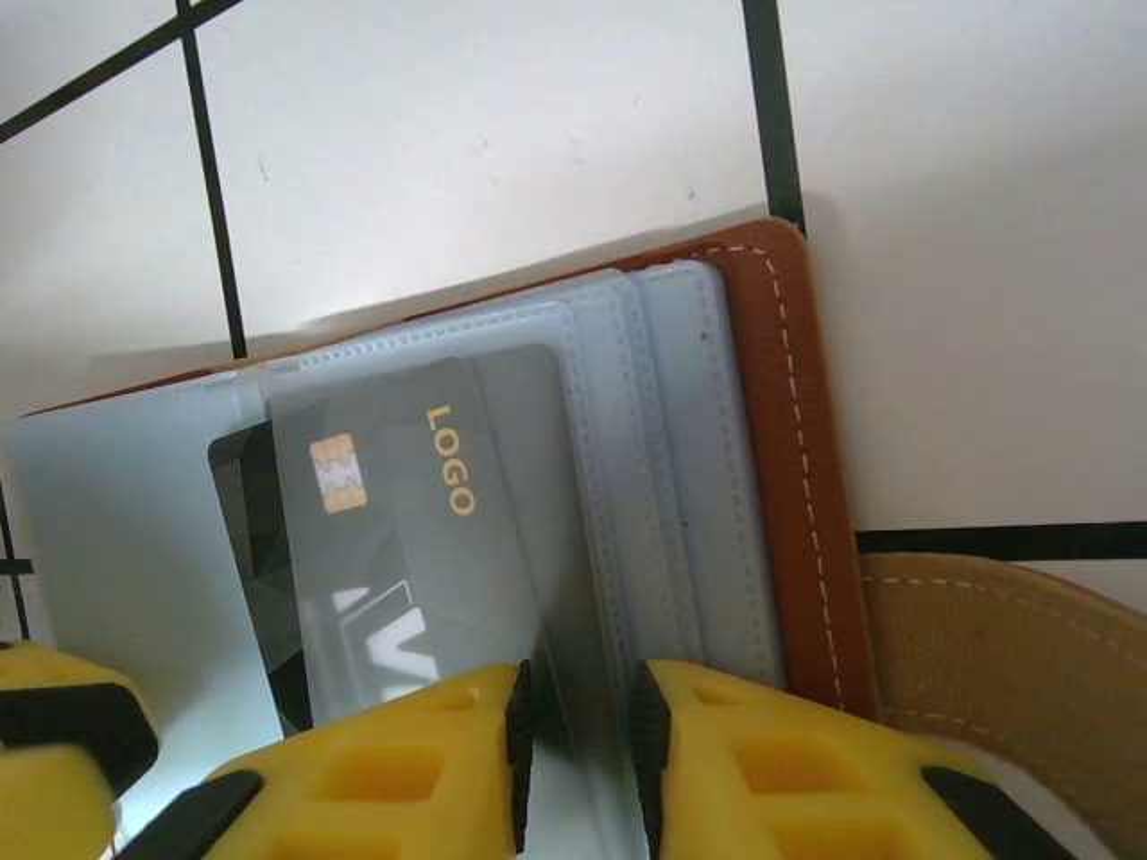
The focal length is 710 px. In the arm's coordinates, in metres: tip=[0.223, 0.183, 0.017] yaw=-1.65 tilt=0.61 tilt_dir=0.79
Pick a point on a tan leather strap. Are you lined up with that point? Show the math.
Tan leather strap: pixel (1000, 658)
Spot straight below the gripper: (588, 698)
Offset right in the image ≈ 0.047 m
Offset up in the image ≈ 0.010 m
Image right, in the arm's axes = (cos(yaw), sin(yaw)) = (cos(-1.65), sin(-1.65)) = (-0.079, -0.997)
Image up, in the arm's axes = (-sin(yaw), cos(yaw)) = (0.997, -0.079)
Move = offset right × image right + offset up × image up = 0.047 × (-0.079, -0.997) + 0.010 × (0.997, -0.079) = (0.006, -0.048) m
New position = tip + move = (0.223, 0.183) + (0.006, -0.048) = (0.229, 0.135) m
Length of the move = √(0.006² + (-0.048)²) = 0.048 m
Lined up (within 0.02 m)? 0.048 ≥ 0.02, so no
